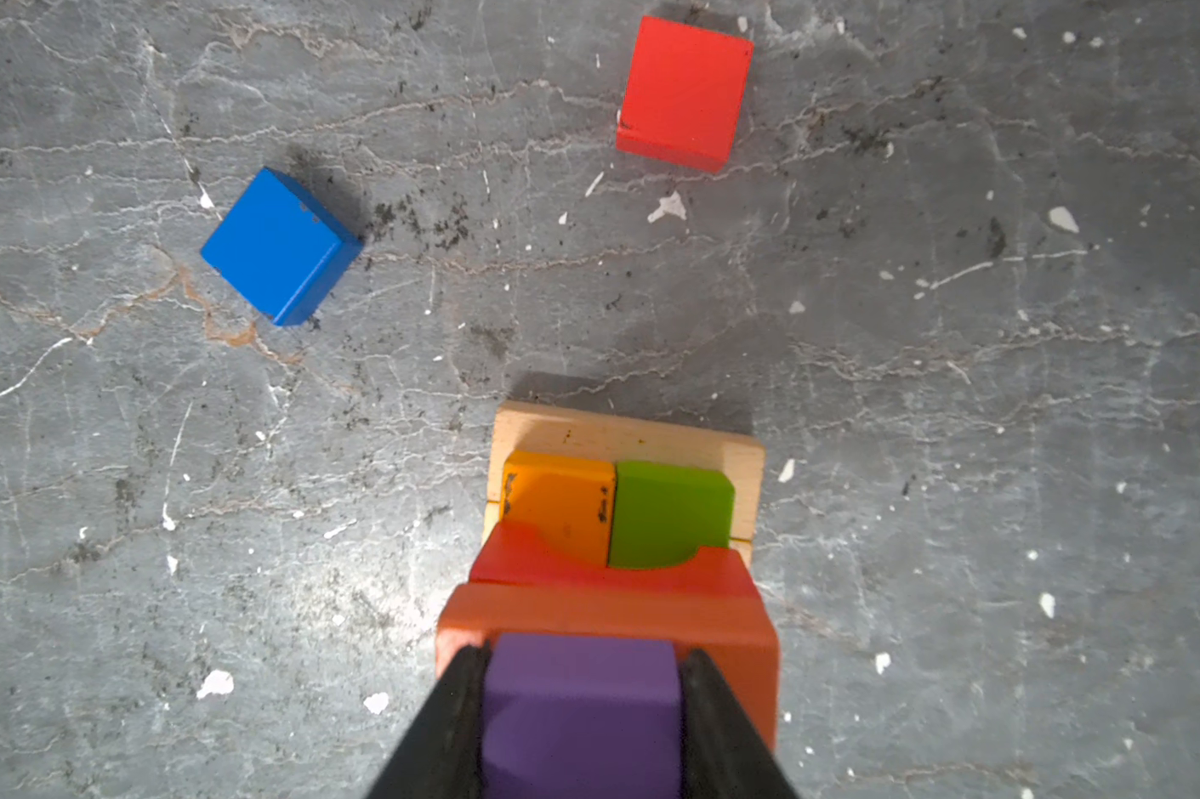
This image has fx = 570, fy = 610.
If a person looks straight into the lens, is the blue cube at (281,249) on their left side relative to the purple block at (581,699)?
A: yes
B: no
B
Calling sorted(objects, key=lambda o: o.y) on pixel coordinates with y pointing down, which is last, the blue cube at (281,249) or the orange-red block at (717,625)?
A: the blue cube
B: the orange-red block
B
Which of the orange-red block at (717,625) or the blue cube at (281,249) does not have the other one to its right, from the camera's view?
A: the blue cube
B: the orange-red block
B
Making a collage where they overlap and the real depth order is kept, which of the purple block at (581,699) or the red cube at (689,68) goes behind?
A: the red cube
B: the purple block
A
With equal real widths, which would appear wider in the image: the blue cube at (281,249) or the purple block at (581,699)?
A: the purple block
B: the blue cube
A
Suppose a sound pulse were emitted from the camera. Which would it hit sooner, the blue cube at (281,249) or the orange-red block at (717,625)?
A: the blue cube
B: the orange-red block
B
